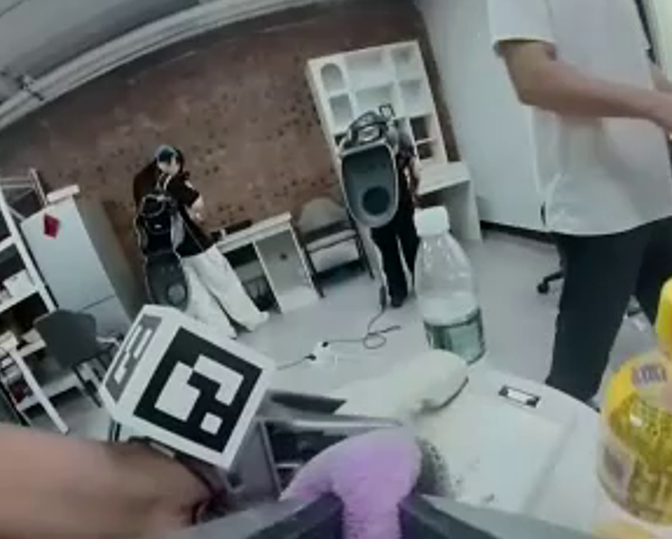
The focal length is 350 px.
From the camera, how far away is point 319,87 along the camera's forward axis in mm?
2915

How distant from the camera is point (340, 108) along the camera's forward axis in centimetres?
304.1

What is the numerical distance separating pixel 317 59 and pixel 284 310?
215.8cm

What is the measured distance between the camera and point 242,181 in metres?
3.291

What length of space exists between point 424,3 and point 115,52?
275.2 centimetres

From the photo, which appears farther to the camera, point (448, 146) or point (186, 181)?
point (448, 146)

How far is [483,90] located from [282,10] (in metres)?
1.952

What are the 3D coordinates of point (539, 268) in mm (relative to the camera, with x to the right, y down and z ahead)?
(1387, -40, 2192)

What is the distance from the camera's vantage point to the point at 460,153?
3.394 meters

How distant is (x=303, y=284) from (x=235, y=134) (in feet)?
4.964

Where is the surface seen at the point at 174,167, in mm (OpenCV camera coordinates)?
(-1215, -784, 2579)

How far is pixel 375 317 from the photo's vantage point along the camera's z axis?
2312 mm

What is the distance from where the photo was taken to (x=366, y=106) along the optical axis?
10.073 ft

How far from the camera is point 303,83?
317.0 centimetres

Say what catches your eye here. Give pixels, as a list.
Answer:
- soft purple cloth [371,521]

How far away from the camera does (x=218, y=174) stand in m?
3.238

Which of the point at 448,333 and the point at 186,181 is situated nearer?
the point at 448,333

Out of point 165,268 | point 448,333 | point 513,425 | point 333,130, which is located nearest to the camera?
point 513,425
